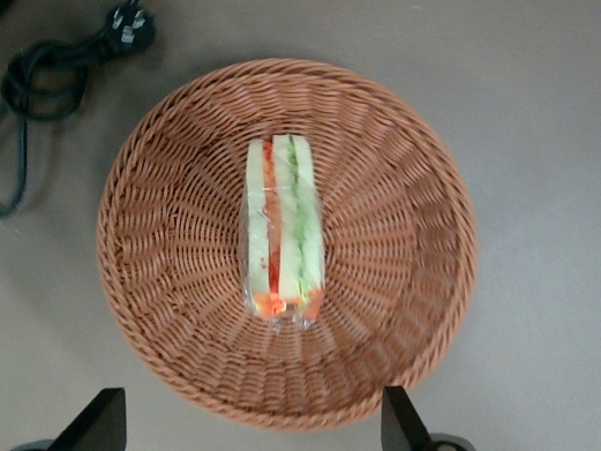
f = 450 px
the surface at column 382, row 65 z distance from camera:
36.0 centimeters.
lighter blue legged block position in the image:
Lighter blue legged block not visible.
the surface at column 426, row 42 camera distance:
35.4 centimeters.
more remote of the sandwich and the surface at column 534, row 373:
The surface at column 534, row 373.
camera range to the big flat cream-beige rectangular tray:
Not in the image.
